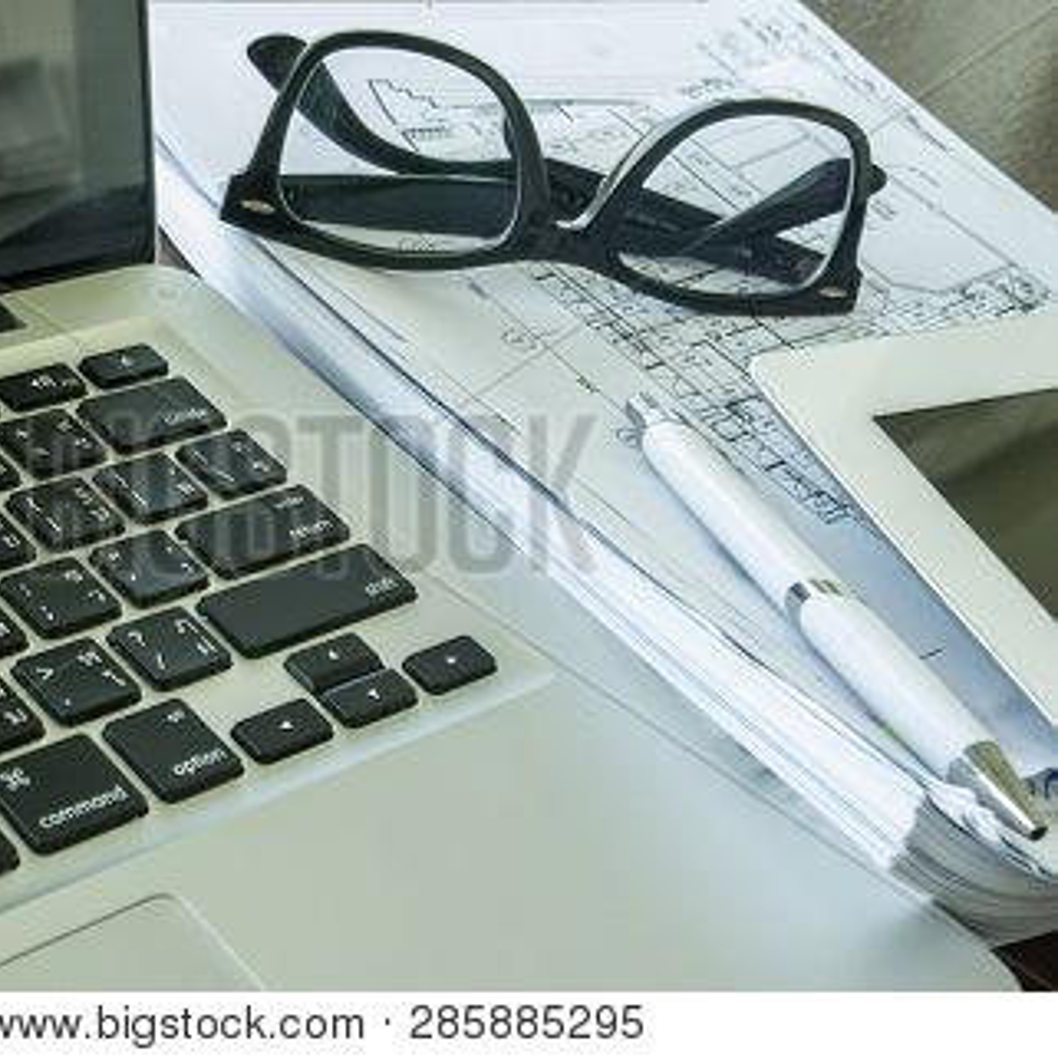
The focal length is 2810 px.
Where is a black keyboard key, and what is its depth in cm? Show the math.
Pixel: (308, 601)
Edge pixels: (215, 624), (403, 578)
Span in the image = sqrt((403 - 215)^2 + (624 - 578)^2) = 194 px
Actual span ≈ 3.6 cm
Depth = focal length * actual span / span in the image = 2810 * 3.6 / 194 = 52.1 cm
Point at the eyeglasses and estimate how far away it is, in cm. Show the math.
Pixel: (505, 199)
Edge pixels: (262, 140), (861, 225)
Span in the image = sqrt((861 - 262)^2 + (225 - 140)^2) = 605 px
Actual span ≈ 13.6 cm
Depth = focal length * actual span / span in the image = 2810 * 13.6 / 605 = 63.2 cm
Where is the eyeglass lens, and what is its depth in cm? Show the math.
Pixel: (400, 156)
Edge pixels: (291, 120), (515, 196)
Span in the image = sqrt((515 - 291)^2 + (196 - 120)^2) = 237 px
Actual span ≈ 5.3 cm
Depth = focal length * actual span / span in the image = 2810 * 5.3 / 237 = 62.8 cm
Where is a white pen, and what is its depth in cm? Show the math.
Pixel: (835, 617)
Edge pixels: (627, 403), (1039, 835)
Span in the image = sqrt((1039 - 627)^2 + (835 - 403)^2) = 597 px
Actual span ≈ 10.8 cm
Depth = focal length * actual span / span in the image = 2810 * 10.8 / 597 = 50.8 cm
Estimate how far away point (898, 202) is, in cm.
66.7
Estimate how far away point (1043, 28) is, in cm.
79.8
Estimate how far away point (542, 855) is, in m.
0.48
